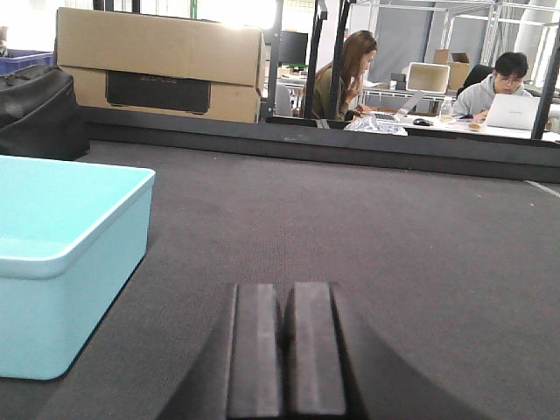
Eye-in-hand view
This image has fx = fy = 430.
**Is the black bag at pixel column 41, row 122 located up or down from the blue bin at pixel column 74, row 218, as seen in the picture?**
up

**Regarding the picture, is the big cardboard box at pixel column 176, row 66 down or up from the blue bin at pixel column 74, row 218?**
up

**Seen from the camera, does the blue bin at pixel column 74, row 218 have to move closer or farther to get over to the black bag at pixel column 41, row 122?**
farther

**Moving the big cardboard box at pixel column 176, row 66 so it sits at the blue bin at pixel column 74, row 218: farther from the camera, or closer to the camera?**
closer

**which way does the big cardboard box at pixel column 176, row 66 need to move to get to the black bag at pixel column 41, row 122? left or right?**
left

